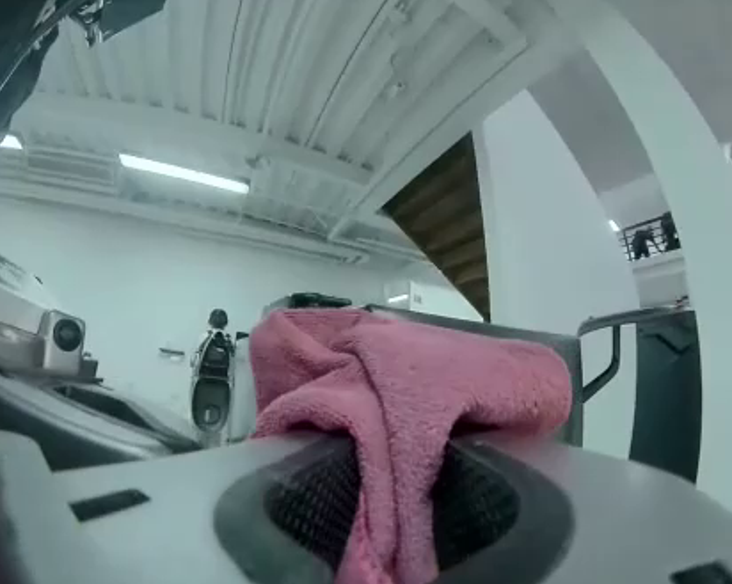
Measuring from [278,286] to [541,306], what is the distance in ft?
10.161

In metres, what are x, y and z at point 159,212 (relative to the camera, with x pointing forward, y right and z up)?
(2.713, -2.450, 0.914)

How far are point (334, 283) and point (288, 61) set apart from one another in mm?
2872

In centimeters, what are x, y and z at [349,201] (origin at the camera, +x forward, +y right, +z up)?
(302.7, -20.7, 105.2)

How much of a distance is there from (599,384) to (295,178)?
116.98 inches

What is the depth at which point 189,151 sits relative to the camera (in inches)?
86.62

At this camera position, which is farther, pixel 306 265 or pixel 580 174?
pixel 306 265

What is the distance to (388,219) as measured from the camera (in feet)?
9.542

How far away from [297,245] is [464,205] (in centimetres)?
211.3

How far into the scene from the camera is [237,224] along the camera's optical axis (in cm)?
308.3

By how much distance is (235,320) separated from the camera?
3218 millimetres

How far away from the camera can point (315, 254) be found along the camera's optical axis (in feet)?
12.531

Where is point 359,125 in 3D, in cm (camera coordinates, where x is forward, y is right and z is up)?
(195.7, -7.3, 134.7)

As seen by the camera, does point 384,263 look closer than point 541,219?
No

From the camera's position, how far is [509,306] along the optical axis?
121.8cm

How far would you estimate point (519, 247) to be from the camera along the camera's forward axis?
1362 millimetres

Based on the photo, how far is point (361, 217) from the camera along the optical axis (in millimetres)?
2914

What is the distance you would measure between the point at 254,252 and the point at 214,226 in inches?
25.19

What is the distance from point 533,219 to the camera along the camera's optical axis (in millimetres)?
1524

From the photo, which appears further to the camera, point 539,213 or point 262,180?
point 262,180

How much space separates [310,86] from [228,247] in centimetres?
237.5

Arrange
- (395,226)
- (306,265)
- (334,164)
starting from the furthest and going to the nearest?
(306,265), (395,226), (334,164)

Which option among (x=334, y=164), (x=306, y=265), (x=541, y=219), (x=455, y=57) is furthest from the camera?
(x=306, y=265)
